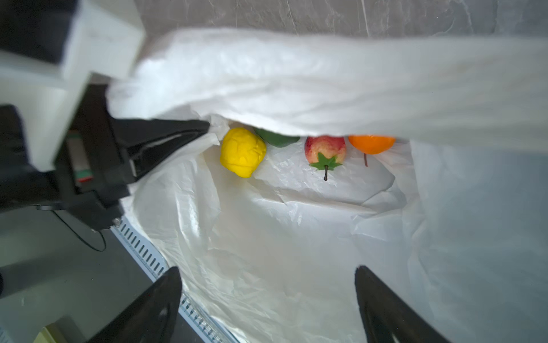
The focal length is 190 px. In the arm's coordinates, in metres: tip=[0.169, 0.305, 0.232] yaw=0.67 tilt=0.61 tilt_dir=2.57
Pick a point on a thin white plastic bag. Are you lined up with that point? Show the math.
Thin white plastic bag: at (296, 237)
Where the gripper would land if lowered straight down: (299, 219)
Error right in the image ≈ -0.005 m
Error up in the image ≈ -0.027 m
Image right, in the arm's axes = (cos(yaw), sin(yaw)) = (cos(0.67), sin(0.67)) = (0.784, 0.621)
Image up, in the arm's axes = (-sin(yaw), cos(yaw)) = (-0.621, 0.784)
Move = error right × image right + error up × image up = -0.005 × (0.784, 0.621) + (-0.027) × (-0.621, 0.784) = (0.013, -0.024) m
Goal = tip + move = (0.169, 0.305) + (0.013, -0.024) = (0.182, 0.281) m
Length of the move = √(0.013² + (-0.024)²) = 0.027 m
Lined up (within 0.02 m)? 0.027 ≥ 0.02, so no
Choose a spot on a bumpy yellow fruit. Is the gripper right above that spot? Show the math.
Bumpy yellow fruit: at (243, 156)
Where the gripper would land if lowered straight down: (299, 219)
Error right in the image ≈ -0.077 m
Error up in the image ≈ 0.088 m
Image right, in the arm's axes = (cos(yaw), sin(yaw)) = (cos(0.67), sin(0.67)) = (0.784, 0.621)
Image up, in the arm's axes = (-sin(yaw), cos(yaw)) = (-0.621, 0.784)
Move = error right × image right + error up × image up = -0.077 × (0.784, 0.621) + 0.088 × (-0.621, 0.784) = (-0.115, 0.021) m
Goal = tip + move = (0.169, 0.305) + (-0.115, 0.021) = (0.054, 0.326) m
Length of the move = √((-0.115)² + 0.021²) = 0.117 m
Lined up (within 0.02 m)? 0.117 ≥ 0.02, so no
